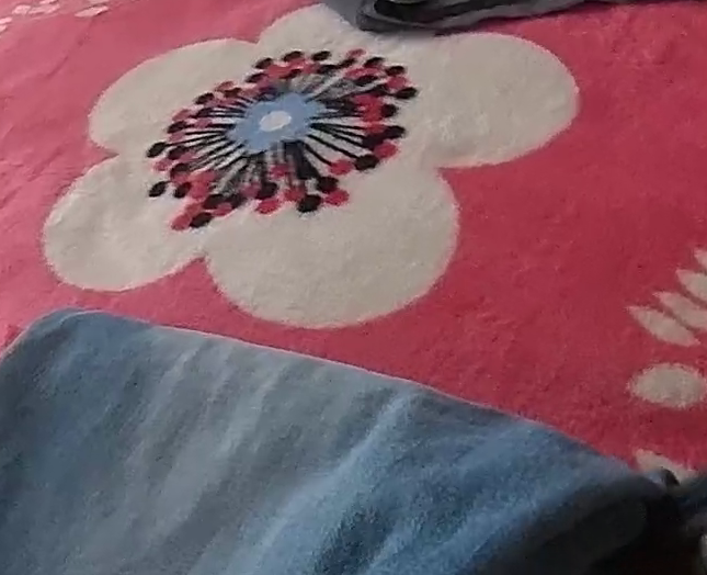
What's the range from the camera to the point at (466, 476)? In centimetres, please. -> 18.4 centimetres
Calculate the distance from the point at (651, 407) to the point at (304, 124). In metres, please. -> 0.211 metres
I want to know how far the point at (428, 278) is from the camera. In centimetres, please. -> 29.4 centimetres
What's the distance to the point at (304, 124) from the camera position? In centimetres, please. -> 37.8 centimetres
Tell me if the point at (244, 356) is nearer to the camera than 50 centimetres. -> yes
